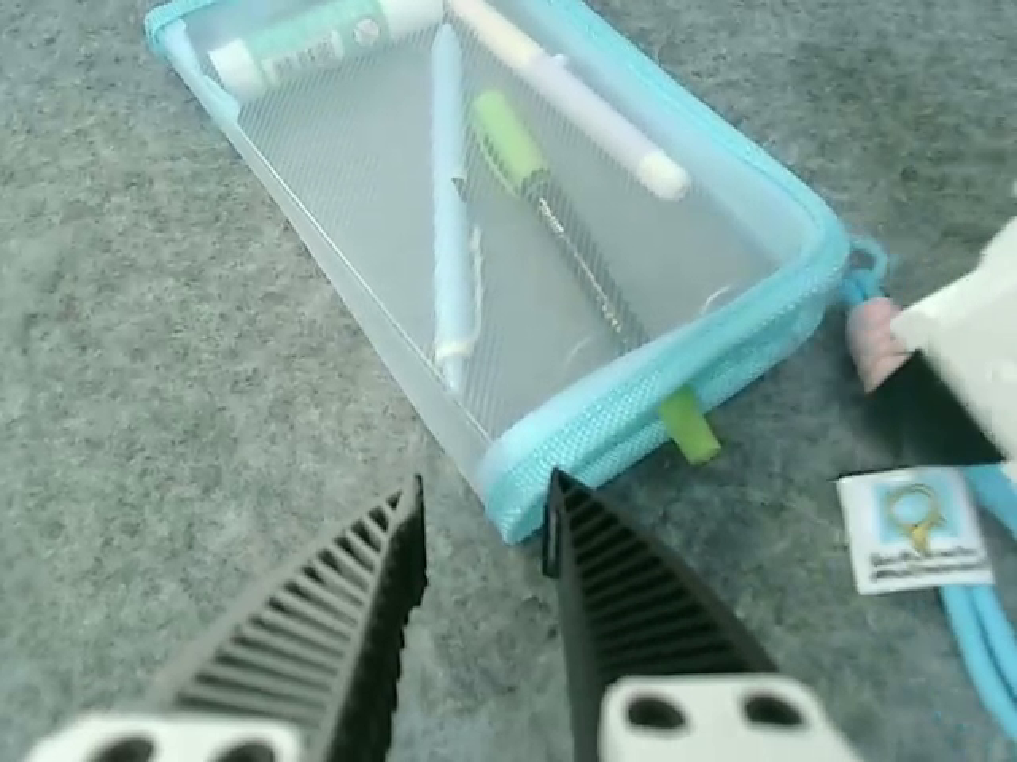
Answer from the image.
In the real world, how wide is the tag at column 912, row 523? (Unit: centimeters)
about 2.9 cm
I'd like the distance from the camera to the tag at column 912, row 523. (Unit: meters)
about 0.168 m
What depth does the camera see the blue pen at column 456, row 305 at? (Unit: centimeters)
about 19.5 cm
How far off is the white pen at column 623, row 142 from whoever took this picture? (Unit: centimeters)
about 20.9 cm
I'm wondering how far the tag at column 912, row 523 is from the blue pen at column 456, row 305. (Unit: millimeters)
about 124 mm
